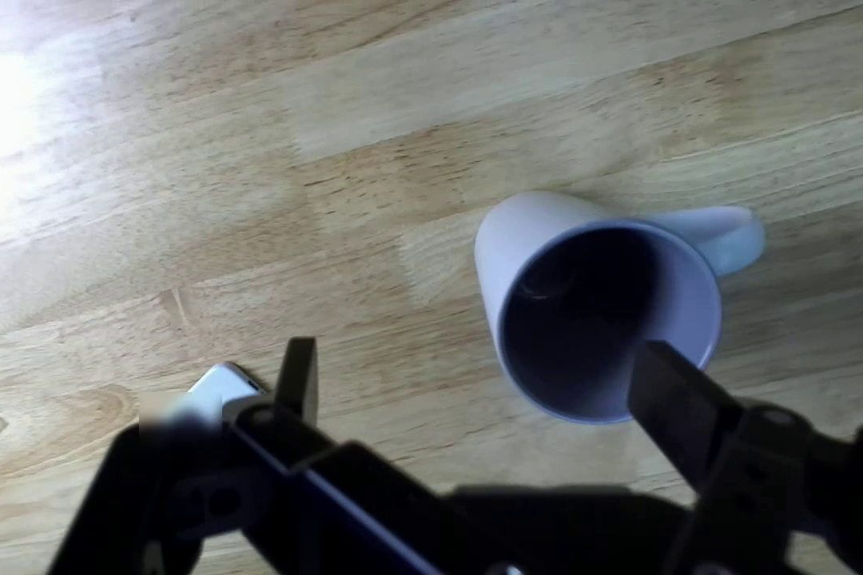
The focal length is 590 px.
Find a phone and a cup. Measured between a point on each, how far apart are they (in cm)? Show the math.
Phone: pixel (224, 384), depth ≈ 37.2 cm
Cup: pixel (597, 278), depth ≈ 32.8 cm
Gap in the image plane ≈ 22.9 cm
Depth gap = 37.2 - 32.8 = 4.4 cm
Total distance = √(gap in the image plane² + depth gap²) = √(22.9² + 4.4²) = 23.3 cm
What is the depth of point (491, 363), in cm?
36.8
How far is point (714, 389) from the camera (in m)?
0.13
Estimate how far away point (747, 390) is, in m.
0.36
